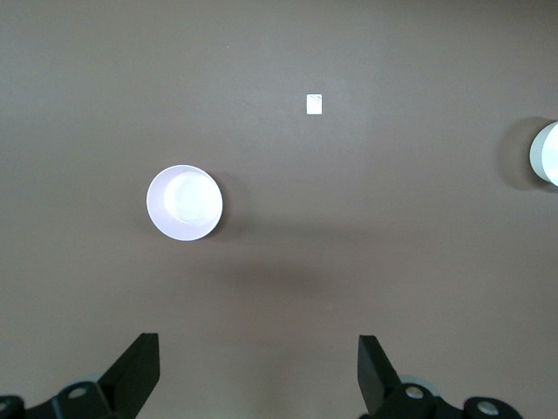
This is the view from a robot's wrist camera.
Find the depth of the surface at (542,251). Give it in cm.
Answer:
Seen from the camera, the surface at (542,251) lies at a depth of 57.7 centimeters.
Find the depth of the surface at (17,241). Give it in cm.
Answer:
Seen from the camera, the surface at (17,241) lies at a depth of 58.8 centimeters.
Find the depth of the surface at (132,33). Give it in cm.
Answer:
Seen from the camera, the surface at (132,33) lies at a depth of 52.5 centimeters.
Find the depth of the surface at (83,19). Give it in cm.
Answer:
Seen from the camera, the surface at (83,19) lies at a depth of 52.2 centimeters.
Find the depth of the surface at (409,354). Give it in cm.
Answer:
Seen from the camera, the surface at (409,354) lies at a depth of 61.5 centimeters.
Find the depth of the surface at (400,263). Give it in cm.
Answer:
Seen from the camera, the surface at (400,263) lies at a depth of 58.4 centimeters.
